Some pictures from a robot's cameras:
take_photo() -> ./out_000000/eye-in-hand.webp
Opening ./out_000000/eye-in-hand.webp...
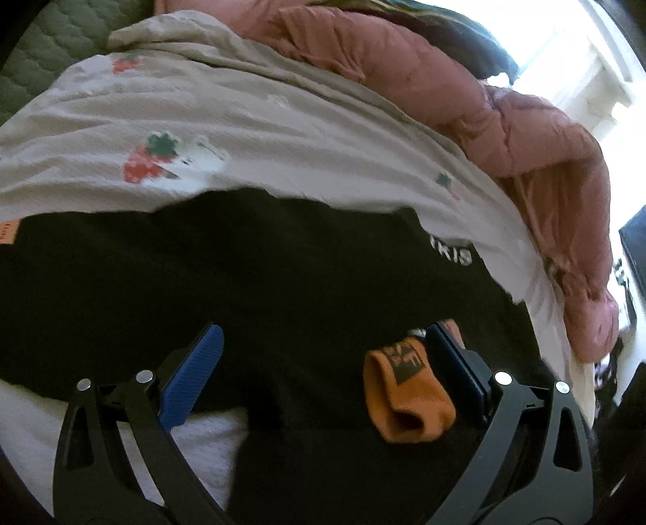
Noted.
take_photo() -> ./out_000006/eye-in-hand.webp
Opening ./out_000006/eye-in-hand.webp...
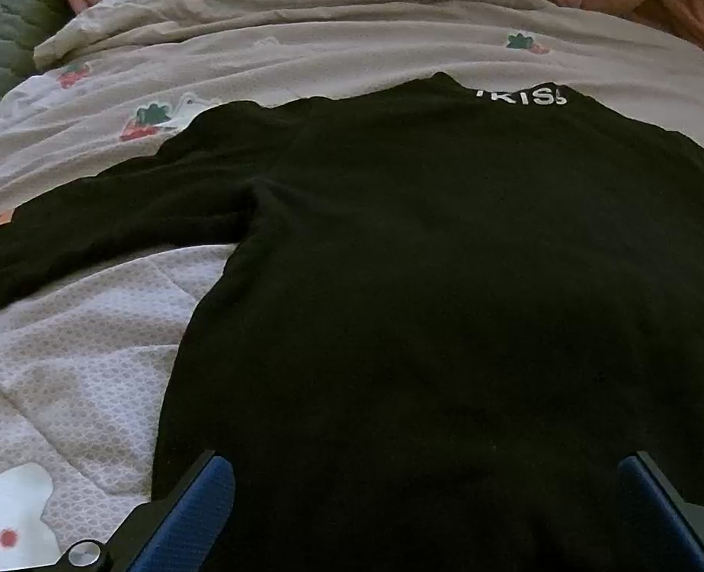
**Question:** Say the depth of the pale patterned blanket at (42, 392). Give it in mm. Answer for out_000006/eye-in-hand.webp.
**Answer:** I'd say 182 millimetres.

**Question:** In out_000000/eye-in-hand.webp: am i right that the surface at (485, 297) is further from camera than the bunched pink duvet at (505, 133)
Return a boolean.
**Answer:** False

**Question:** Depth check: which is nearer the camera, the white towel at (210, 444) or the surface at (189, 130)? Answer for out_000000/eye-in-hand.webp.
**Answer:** The white towel at (210, 444) is closer to the camera.

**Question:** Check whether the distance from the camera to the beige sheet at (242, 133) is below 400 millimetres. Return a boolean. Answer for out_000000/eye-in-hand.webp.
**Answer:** True

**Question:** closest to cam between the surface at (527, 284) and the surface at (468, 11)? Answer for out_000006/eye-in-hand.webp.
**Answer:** The closer one is the surface at (527, 284).

